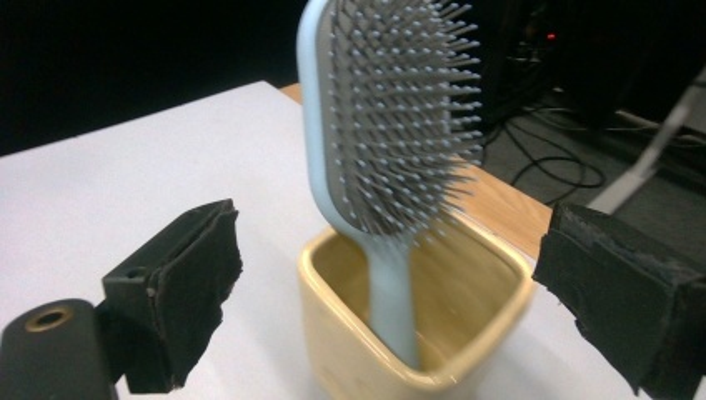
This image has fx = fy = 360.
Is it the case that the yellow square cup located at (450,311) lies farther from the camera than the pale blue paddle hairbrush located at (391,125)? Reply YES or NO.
YES
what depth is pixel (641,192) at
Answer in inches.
approximately 53.2 in
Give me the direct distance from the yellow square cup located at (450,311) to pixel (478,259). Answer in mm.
approximately 53 mm
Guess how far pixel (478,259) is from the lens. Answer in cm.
approximately 17.8 cm
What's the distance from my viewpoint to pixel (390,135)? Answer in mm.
approximately 152 mm
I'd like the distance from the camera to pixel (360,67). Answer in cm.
approximately 14.2 cm
